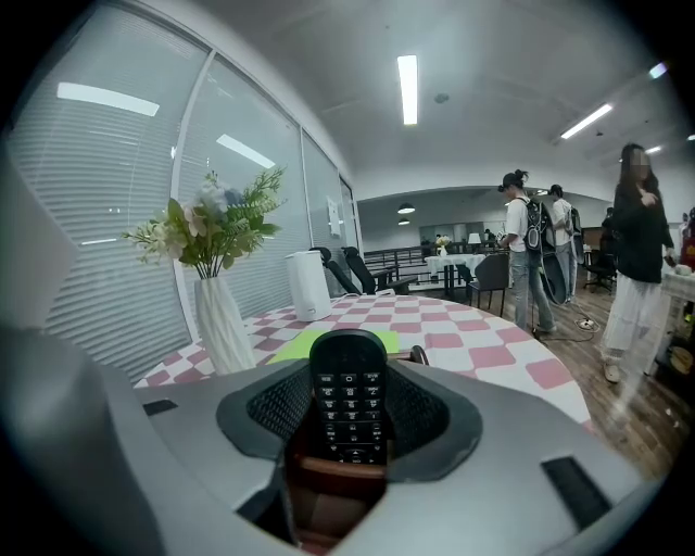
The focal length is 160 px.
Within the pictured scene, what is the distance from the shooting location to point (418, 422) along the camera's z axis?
6.2 centimetres

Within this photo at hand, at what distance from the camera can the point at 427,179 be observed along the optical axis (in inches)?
110.22

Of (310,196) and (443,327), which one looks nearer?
(443,327)

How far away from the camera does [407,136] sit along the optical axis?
2.362 meters

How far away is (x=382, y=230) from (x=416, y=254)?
3.456ft

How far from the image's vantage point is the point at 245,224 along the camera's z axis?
0.193m

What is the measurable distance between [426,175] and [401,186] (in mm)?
557

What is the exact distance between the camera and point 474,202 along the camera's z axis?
3457mm

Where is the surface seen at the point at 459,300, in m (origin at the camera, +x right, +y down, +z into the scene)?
(1.817, 0.343, 2.363)

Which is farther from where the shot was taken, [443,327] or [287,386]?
[443,327]

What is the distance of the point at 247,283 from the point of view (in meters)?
0.785

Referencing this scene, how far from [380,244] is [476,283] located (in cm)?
267.5

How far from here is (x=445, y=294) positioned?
268.6 centimetres

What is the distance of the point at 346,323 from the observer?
1.678ft

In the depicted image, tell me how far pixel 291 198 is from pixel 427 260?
2.132 metres

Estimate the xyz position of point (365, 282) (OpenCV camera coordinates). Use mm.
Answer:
(221, 48, 2088)

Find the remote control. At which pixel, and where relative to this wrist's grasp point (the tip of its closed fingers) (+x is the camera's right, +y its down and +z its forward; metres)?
[349,425], offset (0.008, 0.052, -0.011)

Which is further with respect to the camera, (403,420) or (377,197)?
(377,197)
